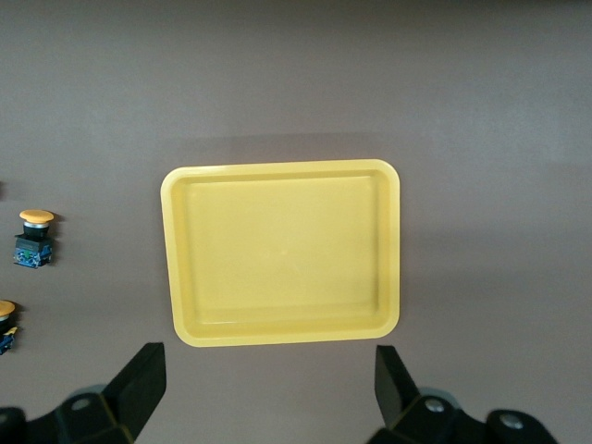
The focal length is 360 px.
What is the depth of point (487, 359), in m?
0.572
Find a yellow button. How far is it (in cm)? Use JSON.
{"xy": [6, 307], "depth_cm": 52.7}
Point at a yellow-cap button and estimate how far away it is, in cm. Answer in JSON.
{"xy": [33, 216], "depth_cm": 49.7}
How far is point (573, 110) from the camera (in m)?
0.518
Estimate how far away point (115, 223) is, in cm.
52.8
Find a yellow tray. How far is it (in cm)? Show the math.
Location: (282, 250)
Edge pixels: (167, 258), (398, 248)
Size in pixels = √((398 − 167)² + (258 − 248)²) = 231 px
True size ≈ 33.0 cm
Distance = focal length × true size ÷ size in pixels = 360 × 33.0 ÷ 231 = 51.4 cm
